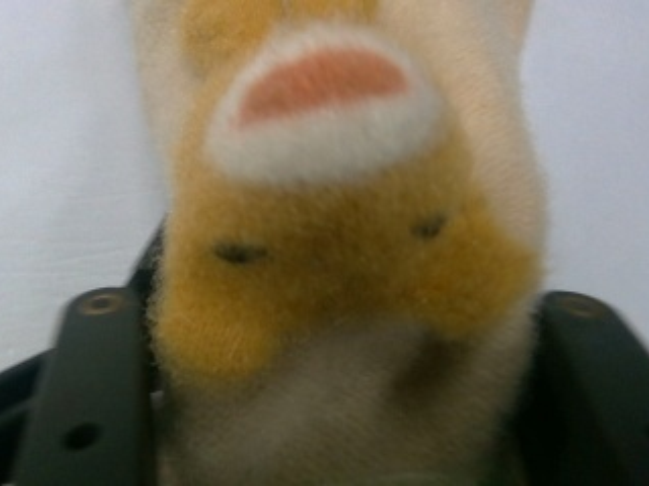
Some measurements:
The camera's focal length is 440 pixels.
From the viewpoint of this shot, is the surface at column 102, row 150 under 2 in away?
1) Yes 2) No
2
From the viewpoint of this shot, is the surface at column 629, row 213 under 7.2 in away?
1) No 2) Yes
2
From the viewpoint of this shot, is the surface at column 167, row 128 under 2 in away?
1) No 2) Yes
1
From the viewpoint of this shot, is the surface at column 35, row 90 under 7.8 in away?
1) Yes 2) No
1
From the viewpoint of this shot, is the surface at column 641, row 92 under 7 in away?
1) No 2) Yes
2
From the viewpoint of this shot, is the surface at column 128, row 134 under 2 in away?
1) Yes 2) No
2
